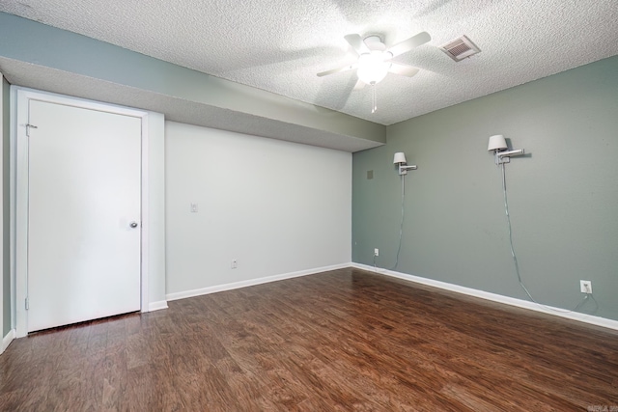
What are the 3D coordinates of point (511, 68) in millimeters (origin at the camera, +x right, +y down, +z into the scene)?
(2054, -1392, 2666)

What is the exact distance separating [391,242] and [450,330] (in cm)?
204

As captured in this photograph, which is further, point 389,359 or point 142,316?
point 142,316

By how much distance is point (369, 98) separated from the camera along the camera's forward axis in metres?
3.37

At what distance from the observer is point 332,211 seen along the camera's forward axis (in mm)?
4879

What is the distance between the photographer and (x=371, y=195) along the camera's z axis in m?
4.75

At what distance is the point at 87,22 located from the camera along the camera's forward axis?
2.01 metres

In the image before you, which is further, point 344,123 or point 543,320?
point 344,123

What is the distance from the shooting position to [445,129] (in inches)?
145

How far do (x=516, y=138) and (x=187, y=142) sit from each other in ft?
13.1

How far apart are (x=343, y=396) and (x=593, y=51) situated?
11.6ft

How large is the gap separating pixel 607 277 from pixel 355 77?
311 centimetres

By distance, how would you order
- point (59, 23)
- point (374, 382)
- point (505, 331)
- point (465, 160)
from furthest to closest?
1. point (465, 160)
2. point (505, 331)
3. point (59, 23)
4. point (374, 382)

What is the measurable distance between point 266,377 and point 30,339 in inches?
86.8

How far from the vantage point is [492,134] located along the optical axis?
322cm

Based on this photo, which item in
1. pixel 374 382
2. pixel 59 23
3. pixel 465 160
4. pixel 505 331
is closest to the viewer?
pixel 374 382

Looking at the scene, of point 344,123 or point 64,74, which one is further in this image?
point 344,123

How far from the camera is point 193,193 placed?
344 cm

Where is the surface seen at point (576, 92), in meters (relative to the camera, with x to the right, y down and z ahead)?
(2.69, -1.15, 2.64)

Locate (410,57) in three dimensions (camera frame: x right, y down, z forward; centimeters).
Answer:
(96, -140, 246)

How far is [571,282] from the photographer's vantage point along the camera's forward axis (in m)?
2.67

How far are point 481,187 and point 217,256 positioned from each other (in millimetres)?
3568

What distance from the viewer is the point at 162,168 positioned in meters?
2.99
